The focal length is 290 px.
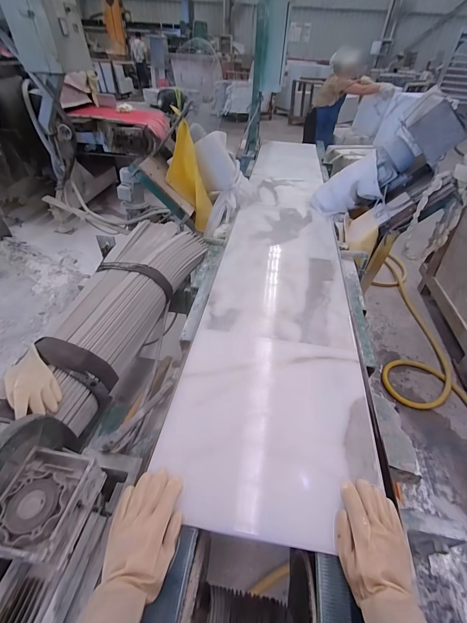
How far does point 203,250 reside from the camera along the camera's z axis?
1.225 metres

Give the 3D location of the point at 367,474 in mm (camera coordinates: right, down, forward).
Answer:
(264, 321, 570)

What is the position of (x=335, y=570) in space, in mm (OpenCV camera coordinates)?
(166, 421, 474)

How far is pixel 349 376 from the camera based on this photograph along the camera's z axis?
72.8cm

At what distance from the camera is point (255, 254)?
113.8 centimetres

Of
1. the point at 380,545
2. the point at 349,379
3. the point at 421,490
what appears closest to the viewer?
the point at 380,545

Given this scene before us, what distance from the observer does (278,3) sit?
5.550 ft

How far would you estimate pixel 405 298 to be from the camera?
2.139m

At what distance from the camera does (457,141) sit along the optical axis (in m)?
1.034

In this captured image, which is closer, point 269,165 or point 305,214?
point 305,214

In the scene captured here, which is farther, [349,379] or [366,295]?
[366,295]

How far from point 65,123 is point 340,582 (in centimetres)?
276.7

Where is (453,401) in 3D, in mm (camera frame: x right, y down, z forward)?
(1161, 474, 1505)

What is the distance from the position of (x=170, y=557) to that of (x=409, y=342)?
1.839 meters

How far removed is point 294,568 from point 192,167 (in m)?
1.421

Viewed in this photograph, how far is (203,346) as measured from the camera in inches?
30.71

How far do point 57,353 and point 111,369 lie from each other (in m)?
0.151

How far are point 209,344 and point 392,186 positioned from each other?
1.150 meters

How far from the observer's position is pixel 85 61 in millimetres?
2074

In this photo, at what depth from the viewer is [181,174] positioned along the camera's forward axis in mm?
1310

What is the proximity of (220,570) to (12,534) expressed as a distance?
2.866ft

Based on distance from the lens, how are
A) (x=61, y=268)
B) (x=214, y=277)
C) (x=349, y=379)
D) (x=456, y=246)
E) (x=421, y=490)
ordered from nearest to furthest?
(x=349, y=379)
(x=214, y=277)
(x=421, y=490)
(x=456, y=246)
(x=61, y=268)

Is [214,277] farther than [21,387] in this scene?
Yes
